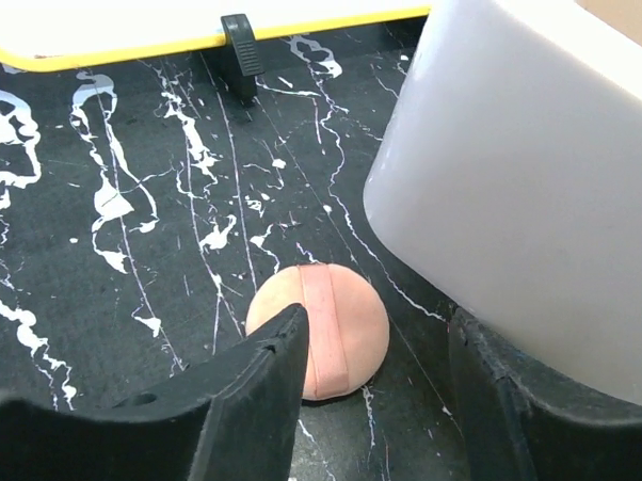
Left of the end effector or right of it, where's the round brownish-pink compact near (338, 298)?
left
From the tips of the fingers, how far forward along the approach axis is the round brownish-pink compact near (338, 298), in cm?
3.1
